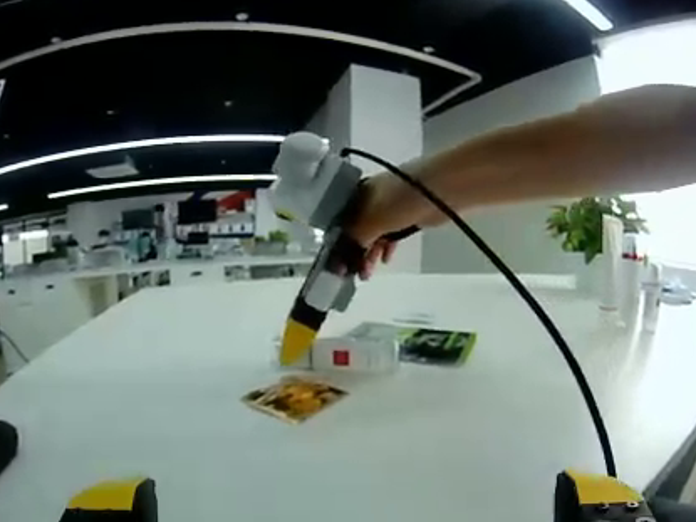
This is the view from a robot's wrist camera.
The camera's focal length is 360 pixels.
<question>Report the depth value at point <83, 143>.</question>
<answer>3.724 m.</answer>
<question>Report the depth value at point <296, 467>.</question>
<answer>0.172 m.</answer>
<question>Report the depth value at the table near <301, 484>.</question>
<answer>0.156 m.</answer>
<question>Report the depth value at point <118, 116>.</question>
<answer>3.449 m.</answer>
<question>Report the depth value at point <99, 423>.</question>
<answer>0.196 m.</answer>
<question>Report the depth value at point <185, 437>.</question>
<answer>0.196 m.</answer>
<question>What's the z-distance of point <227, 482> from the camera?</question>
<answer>0.153 m.</answer>
